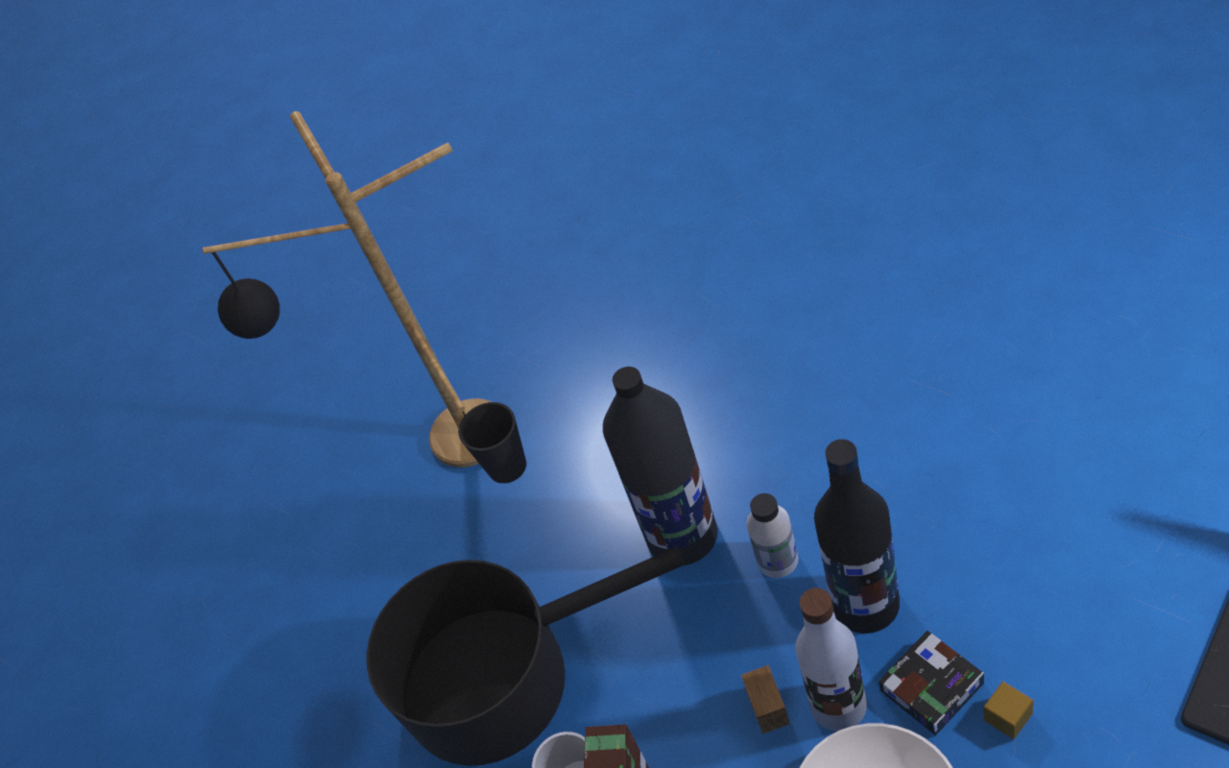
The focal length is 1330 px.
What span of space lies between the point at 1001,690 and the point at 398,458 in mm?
829

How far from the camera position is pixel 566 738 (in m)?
1.410

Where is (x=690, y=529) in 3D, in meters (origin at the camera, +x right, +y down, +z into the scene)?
(0.088, 0.167, 1.530)

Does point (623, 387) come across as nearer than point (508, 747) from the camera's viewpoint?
Yes

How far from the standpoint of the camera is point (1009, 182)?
183.7 cm

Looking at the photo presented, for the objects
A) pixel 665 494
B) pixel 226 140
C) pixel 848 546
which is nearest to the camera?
pixel 848 546

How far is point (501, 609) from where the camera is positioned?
5.221ft

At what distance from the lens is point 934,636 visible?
4.688 ft

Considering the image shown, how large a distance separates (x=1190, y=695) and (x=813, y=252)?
0.764 metres

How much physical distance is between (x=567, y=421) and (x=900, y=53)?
31.75 inches

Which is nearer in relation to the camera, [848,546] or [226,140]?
[848,546]

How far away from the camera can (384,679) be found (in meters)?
1.498

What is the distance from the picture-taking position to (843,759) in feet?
4.526

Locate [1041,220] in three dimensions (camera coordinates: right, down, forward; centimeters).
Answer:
(57.1, -21.9, 178.4)

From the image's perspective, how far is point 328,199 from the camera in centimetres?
214.4

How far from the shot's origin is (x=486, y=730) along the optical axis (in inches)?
55.88

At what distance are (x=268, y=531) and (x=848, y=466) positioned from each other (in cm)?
84.5
